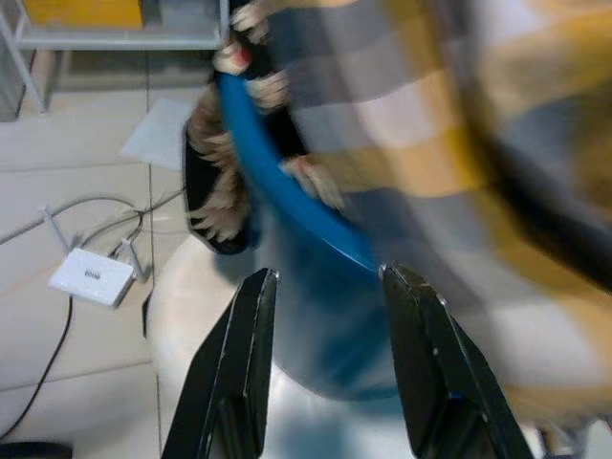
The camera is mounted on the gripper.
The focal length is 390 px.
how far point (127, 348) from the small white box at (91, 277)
199 mm

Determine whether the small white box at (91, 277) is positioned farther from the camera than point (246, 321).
yes

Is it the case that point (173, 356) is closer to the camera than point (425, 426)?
no

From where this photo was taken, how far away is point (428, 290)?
92 mm

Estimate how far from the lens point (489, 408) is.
68 mm

